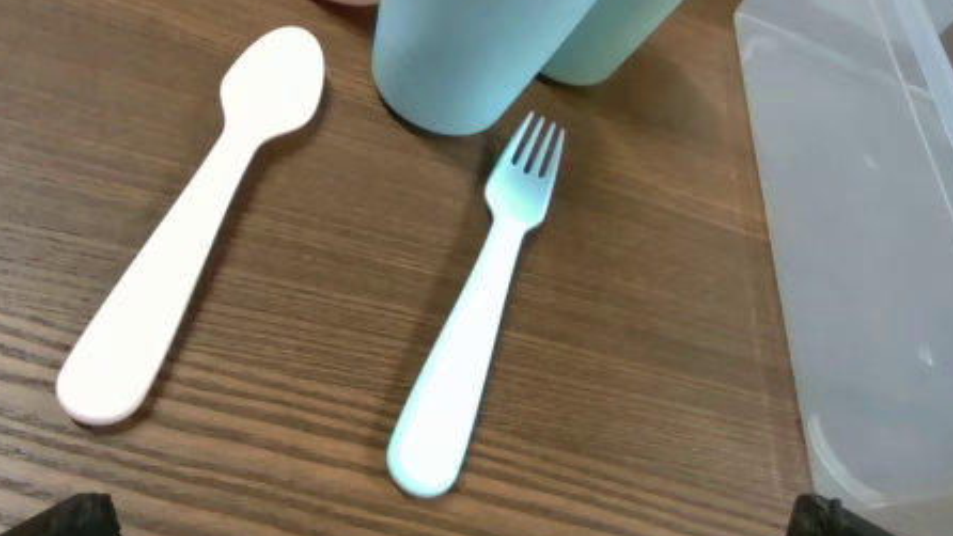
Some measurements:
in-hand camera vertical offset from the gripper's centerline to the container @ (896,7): up 5.1 cm
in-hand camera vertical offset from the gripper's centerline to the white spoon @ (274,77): up 2.9 cm
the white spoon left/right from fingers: left 6.5 cm
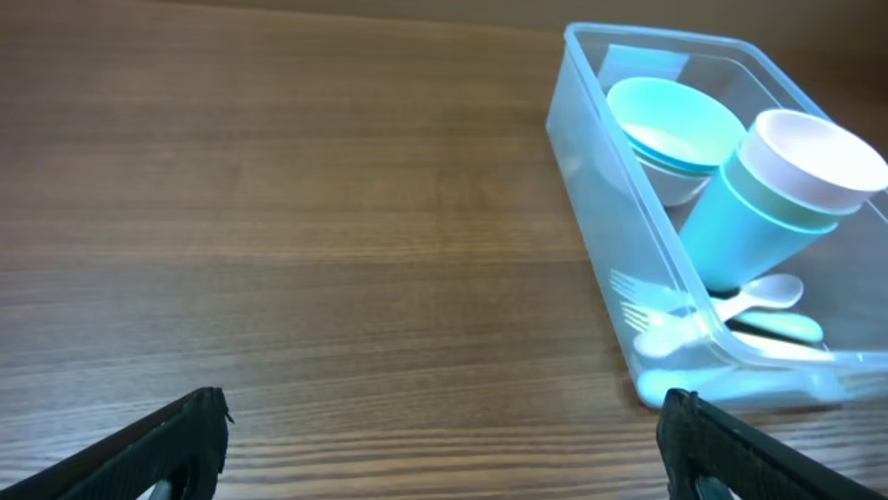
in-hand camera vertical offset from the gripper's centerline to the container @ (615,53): up 5.5 cm
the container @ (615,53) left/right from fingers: right 15.2 cm
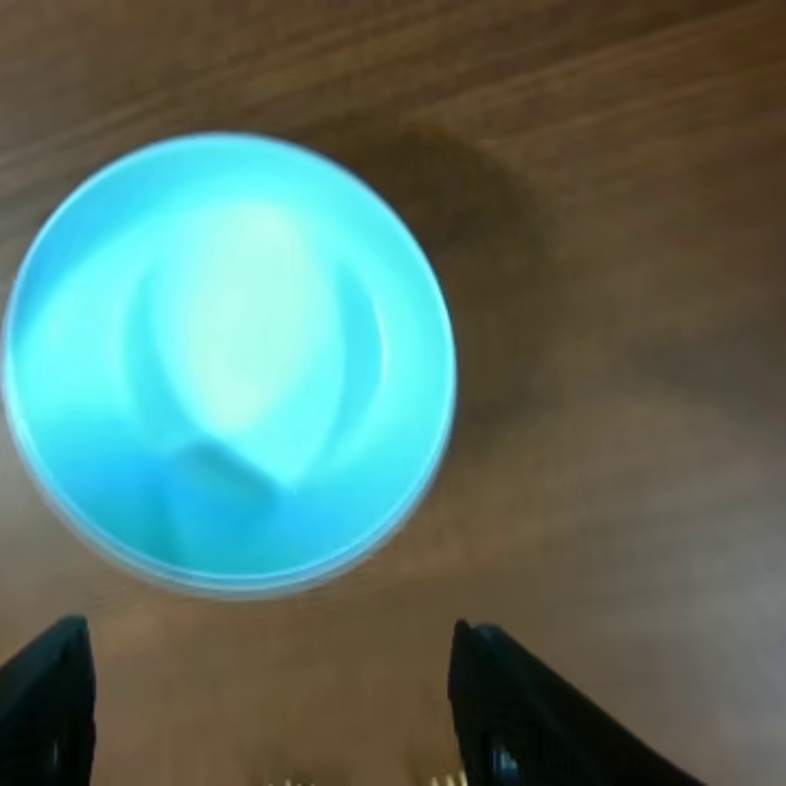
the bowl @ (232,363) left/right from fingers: left 2.0 cm
